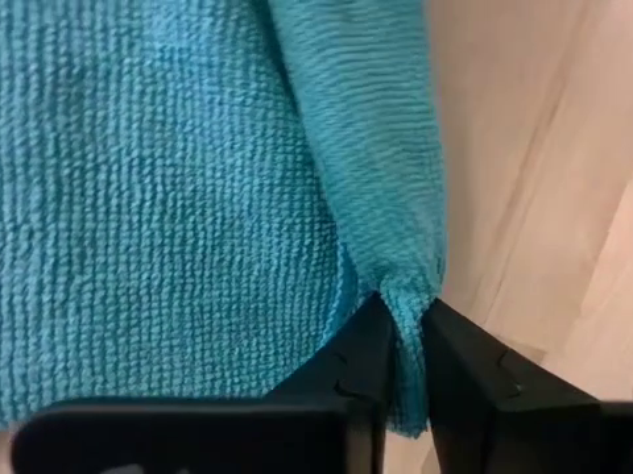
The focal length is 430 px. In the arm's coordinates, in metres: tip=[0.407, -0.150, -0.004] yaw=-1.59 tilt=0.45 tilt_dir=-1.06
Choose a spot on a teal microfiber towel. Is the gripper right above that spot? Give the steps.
Teal microfiber towel: at (197, 179)
Spot straight below the gripper: (394, 305)
Error right in the image: about -0.050 m
Error up in the image: about 0.035 m
Image right, in the arm's axes = (cos(yaw), sin(yaw)) = (cos(-1.59), sin(-1.59)) = (-0.019, -1.000)
Image up, in the arm's axes = (-sin(yaw), cos(yaw)) = (1.000, -0.019)
Move = error right * image right + error up * image up = -0.050 * (-0.019, -1.000) + 0.035 * (1.000, -0.019) = (0.036, 0.049) m
New position = tip + move = (0.407, -0.150) + (0.036, 0.049) = (0.443, -0.101) m
Length of the move = sqrt(0.036^2 + 0.049^2) = 0.061 m
Lined up (within 0.02 m)? 0.061 >= 0.02, so no
